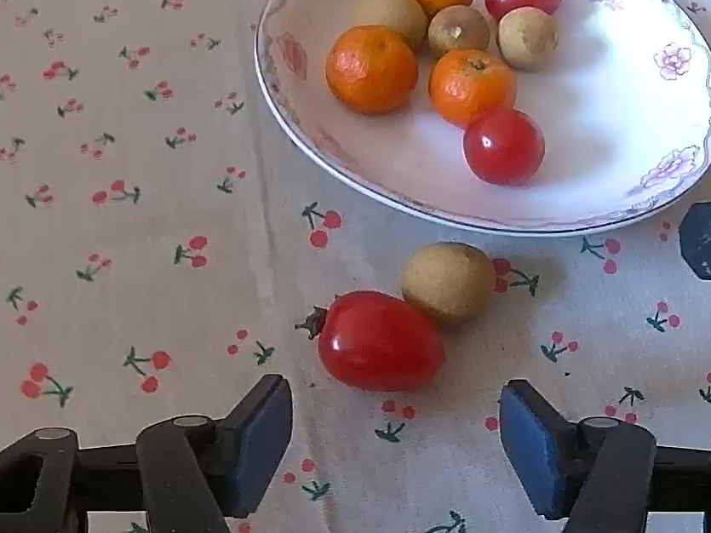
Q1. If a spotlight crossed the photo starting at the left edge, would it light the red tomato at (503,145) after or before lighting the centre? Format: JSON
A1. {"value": "after"}

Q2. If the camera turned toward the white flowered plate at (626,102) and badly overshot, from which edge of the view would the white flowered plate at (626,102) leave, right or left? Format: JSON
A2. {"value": "left"}

